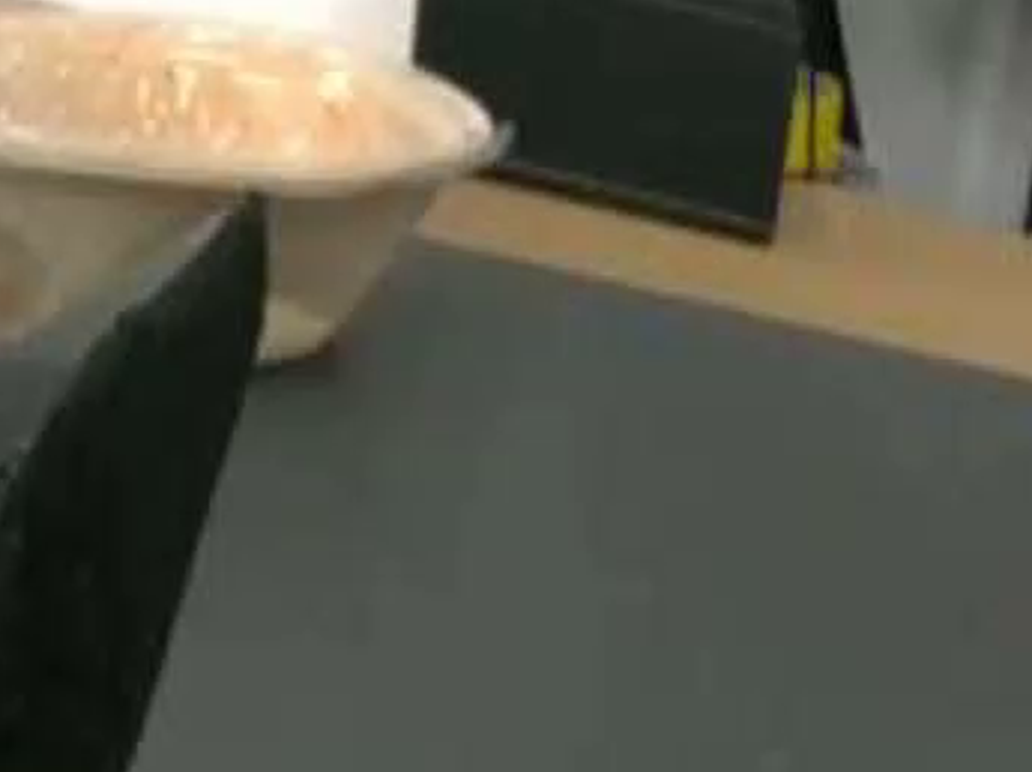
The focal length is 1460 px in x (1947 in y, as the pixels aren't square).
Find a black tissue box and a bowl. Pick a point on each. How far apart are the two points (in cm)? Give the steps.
Black tissue box: at (638, 82), depth ~ 74.1 cm
Bowl: at (70, 142), depth ~ 39.8 cm
Gap in the image plane ~ 14.8 cm
Depth gap = 74.1 - 39.8 = 34.3 cm
Total distance = sqrt(gap in the image plane**2 + depth gap**2) = sqrt(14.8**2 + 34.3**2) = 37.4 cm
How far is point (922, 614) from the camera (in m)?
0.437
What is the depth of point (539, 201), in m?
0.743
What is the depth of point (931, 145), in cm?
316.8
